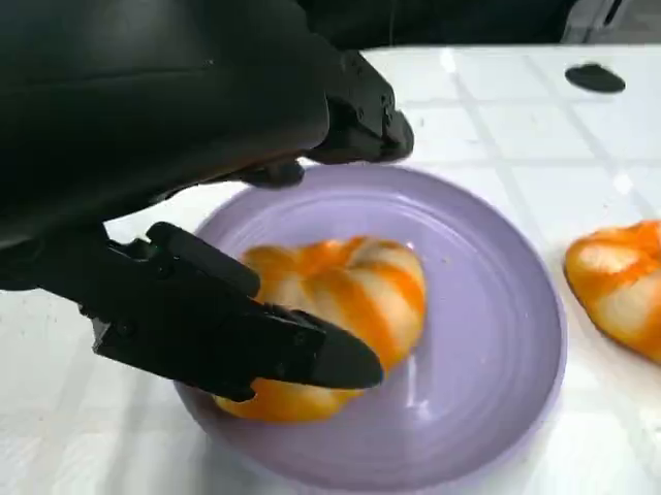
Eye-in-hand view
please estimate depth for point (638, 178)
(in meters) 0.310 m
Give the depth of point (327, 457) relative to the camera. (in meters) 0.170 m
Camera-to-point (409, 68) range? (in meters) 0.421 m
What depth does the camera see point (545, 131) at? (in meters) 0.350 m
